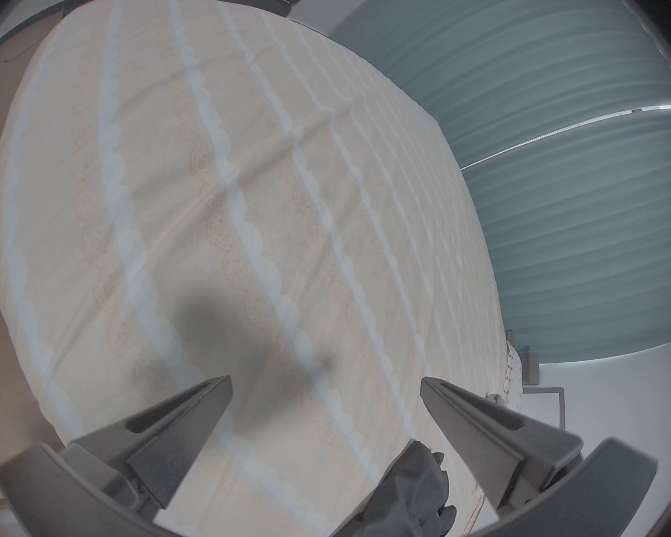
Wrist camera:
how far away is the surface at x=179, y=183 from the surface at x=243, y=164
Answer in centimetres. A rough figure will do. About 5 centimetres.
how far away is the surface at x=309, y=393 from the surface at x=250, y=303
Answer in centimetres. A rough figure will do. About 8 centimetres.
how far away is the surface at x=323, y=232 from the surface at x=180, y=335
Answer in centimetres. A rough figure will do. About 14 centimetres.
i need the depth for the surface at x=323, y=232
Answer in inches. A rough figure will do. The depth is 7 inches.
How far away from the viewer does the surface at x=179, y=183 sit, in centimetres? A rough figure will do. It's roughly 11 centimetres from the lens.
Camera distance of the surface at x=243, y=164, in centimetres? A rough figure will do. Around 14 centimetres.
